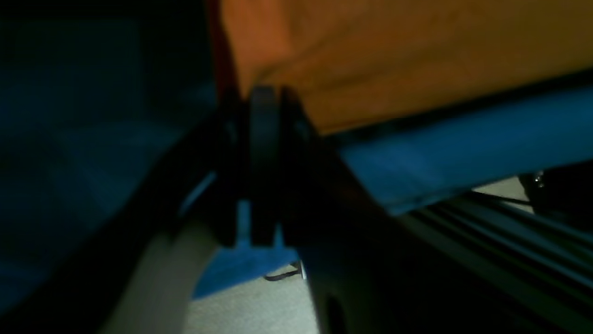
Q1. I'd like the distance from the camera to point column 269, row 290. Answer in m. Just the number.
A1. 1.020

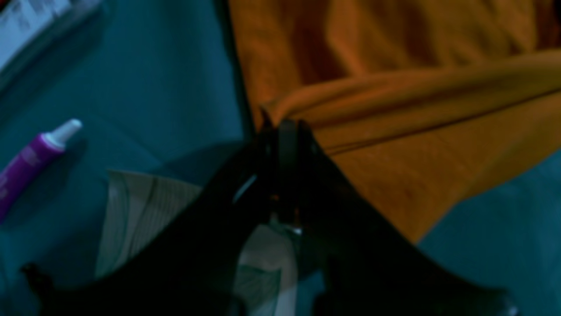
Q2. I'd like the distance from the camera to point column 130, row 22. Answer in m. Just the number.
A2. 0.161

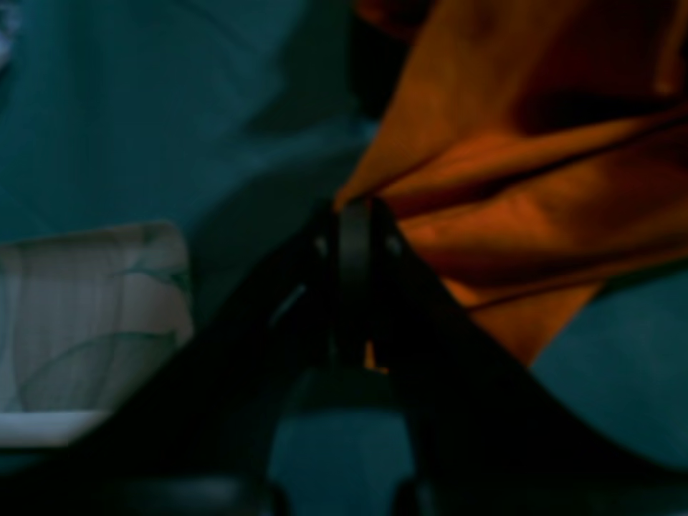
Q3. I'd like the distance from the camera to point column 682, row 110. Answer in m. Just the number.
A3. 0.141

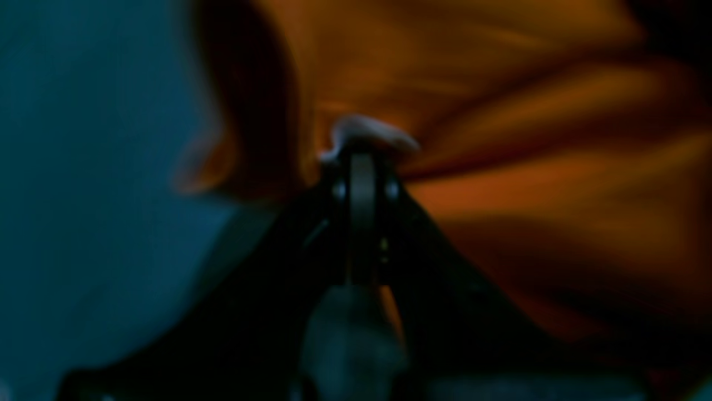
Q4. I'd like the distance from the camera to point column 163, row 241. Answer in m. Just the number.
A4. 0.168

